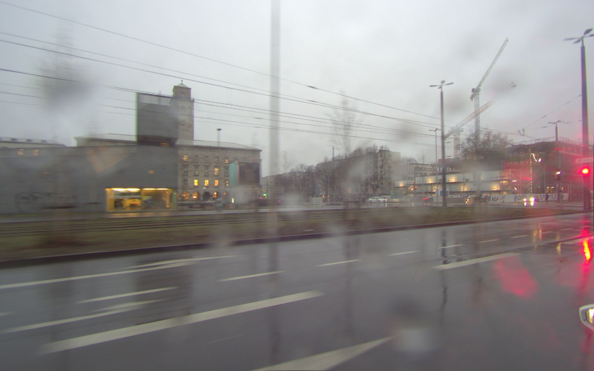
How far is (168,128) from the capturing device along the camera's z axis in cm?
3729

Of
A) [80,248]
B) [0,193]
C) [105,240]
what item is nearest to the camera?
[80,248]

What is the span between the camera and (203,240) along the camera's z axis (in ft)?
28.2

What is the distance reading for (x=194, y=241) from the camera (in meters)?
8.52

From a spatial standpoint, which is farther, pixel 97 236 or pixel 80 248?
pixel 97 236

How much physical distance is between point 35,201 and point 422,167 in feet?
134

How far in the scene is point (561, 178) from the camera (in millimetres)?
26994

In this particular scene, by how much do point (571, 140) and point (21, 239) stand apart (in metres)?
36.9

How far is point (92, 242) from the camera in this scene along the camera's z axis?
8510mm

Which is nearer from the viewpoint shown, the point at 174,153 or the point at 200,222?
the point at 200,222

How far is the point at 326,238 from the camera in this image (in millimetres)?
10060

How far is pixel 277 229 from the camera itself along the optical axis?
11.8m

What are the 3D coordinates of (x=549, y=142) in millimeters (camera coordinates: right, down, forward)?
(22407, -3870, 27299)

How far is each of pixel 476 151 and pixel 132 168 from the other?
113 feet

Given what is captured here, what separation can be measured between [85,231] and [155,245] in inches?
223

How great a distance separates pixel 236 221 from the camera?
49.2 feet

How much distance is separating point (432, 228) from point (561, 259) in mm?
22651

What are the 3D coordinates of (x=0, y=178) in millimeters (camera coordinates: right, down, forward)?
(-29498, -913, 30099)

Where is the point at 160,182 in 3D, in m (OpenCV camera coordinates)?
(-16.76, -0.61, 36.72)

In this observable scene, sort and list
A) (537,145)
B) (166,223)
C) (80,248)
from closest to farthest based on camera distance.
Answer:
(80,248)
(166,223)
(537,145)

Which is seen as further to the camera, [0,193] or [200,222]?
[0,193]

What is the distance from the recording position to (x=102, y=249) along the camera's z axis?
24.5 ft

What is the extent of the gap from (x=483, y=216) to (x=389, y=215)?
4.89 meters
